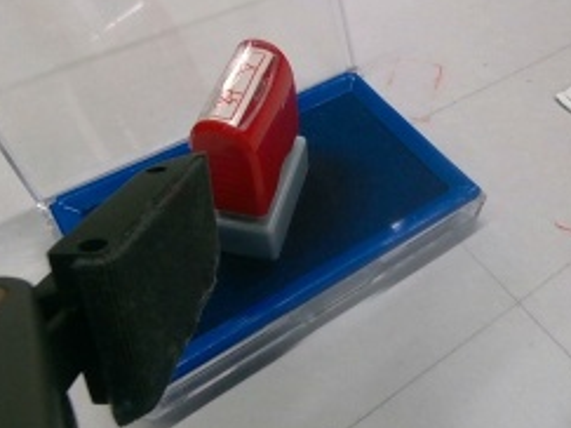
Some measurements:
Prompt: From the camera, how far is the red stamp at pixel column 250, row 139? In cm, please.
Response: ~14.6 cm

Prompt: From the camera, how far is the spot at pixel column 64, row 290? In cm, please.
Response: ~7.6 cm

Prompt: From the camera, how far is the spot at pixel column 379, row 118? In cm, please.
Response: ~21.0 cm

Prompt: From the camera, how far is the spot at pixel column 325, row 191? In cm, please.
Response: ~19.0 cm

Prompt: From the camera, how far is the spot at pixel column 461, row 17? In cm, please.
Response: ~27.4 cm

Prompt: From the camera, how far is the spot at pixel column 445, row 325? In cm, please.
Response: ~16.9 cm

